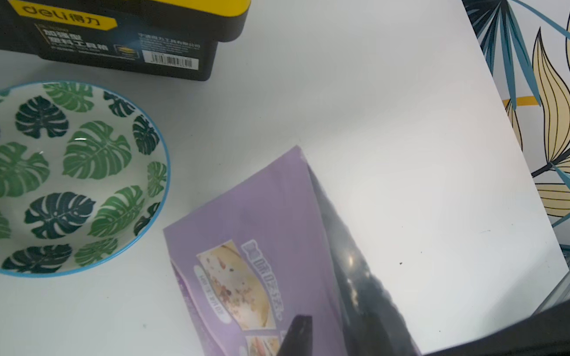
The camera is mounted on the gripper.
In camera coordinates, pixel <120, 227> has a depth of 10 inches.
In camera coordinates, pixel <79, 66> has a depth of 11 inches.
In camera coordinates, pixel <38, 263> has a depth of 8 inches.
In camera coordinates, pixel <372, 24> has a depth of 16 inches.
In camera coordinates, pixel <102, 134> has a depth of 11 inches.
